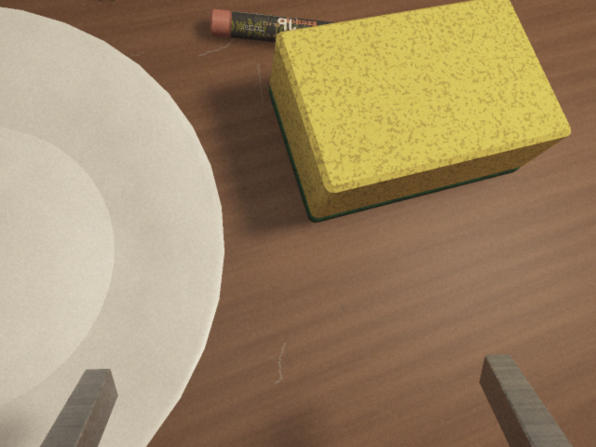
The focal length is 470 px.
farther object (the sponge at (410, 104) | the pen at (255, 25))	the pen
distance from camera to the spot at pixel (460, 60)	178 mm
Distance (the spot at pixel (66, 317), the sponge at (410, 104))	144 mm
distance from camera to the spot at pixel (471, 371)	185 mm
the spot at pixel (301, 275) z-depth	186 mm
